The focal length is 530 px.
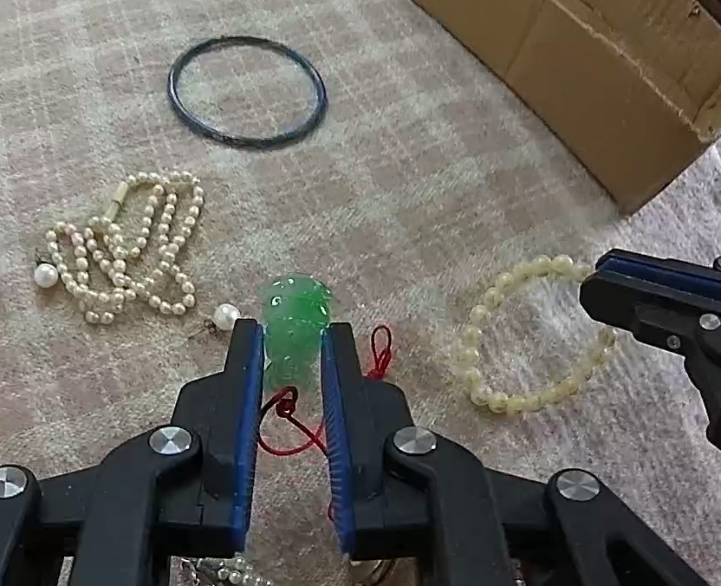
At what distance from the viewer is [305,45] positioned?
238mm

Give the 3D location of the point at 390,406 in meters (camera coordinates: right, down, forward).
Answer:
(0.005, 0.020, 0.091)

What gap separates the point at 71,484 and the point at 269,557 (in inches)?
3.90

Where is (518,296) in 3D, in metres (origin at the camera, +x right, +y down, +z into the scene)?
(0.065, 0.003, 0.214)

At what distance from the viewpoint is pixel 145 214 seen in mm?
182

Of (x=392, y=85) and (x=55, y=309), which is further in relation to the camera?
(x=392, y=85)

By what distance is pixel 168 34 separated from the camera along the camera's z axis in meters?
0.217

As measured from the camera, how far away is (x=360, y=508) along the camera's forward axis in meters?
0.071

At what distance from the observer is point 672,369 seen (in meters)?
0.222

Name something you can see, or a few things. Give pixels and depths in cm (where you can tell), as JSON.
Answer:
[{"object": "short pearl strand", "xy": [120, 252]}, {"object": "green pendant", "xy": [296, 321], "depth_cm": 11.6}, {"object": "dark bangle", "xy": [246, 91]}]

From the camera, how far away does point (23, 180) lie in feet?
0.558

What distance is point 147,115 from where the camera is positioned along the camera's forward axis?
0.197 m

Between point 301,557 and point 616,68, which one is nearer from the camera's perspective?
point 301,557

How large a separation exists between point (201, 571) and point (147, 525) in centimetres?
9.8

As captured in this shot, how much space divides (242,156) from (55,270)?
0.280ft

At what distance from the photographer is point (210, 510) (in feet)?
0.222

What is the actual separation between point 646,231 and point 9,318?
292 millimetres

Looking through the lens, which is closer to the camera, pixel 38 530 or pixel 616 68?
pixel 38 530
